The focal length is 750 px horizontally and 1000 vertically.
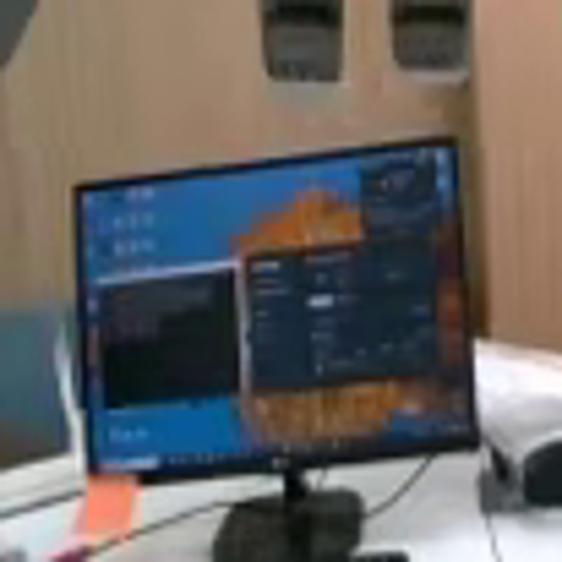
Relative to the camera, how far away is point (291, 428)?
3.351ft

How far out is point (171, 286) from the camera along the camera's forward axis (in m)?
1.06

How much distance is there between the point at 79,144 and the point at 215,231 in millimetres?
1765

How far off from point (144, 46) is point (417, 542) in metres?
1.99

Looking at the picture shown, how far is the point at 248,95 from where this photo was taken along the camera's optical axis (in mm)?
2634

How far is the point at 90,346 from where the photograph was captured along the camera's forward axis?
3.546ft

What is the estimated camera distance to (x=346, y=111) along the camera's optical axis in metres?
2.63

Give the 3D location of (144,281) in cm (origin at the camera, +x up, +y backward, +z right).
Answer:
(0.1, -106.8, -18.4)

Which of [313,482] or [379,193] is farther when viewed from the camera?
[313,482]

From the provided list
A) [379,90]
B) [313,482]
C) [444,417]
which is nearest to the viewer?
[444,417]

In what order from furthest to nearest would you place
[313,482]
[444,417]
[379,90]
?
[379,90] → [313,482] → [444,417]

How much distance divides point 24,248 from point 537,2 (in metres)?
1.85

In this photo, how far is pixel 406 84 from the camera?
2.62 metres

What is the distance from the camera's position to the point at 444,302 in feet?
3.22

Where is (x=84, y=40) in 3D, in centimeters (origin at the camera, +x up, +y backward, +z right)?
(62.4, -265.4, -66.5)

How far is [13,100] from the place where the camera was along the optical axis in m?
2.69

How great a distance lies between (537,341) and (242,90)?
3.962 ft

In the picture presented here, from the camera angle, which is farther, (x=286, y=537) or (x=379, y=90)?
(x=379, y=90)

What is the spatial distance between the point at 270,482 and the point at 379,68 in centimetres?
165.3

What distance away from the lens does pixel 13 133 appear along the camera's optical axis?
106.16 inches

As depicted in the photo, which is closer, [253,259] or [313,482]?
[253,259]

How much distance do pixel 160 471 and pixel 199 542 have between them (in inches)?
3.72

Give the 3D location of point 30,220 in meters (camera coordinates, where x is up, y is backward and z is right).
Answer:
(0.160, -2.711, -0.851)
